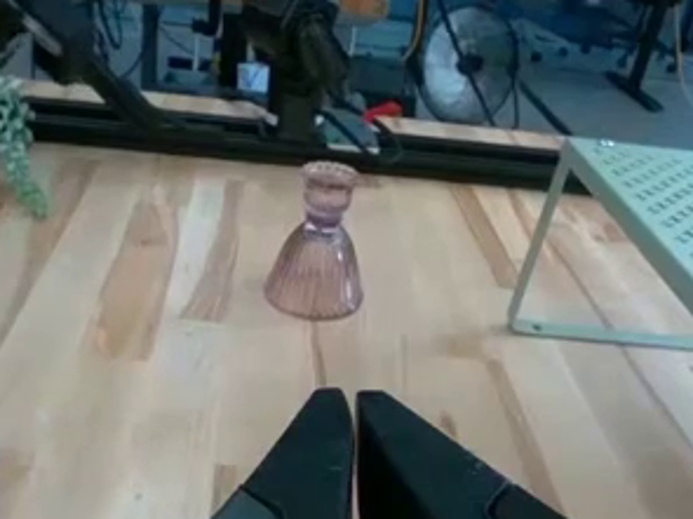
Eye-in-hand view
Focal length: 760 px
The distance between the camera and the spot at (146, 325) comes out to 47.2 cm.
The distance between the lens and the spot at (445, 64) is 362.4 cm.
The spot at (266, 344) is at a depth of 47.4 cm.
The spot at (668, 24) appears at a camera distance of 422.9 cm.
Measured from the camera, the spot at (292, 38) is 68.9 cm away.
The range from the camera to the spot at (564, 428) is 44.4 cm.
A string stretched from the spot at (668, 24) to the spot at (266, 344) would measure 433.6 cm.
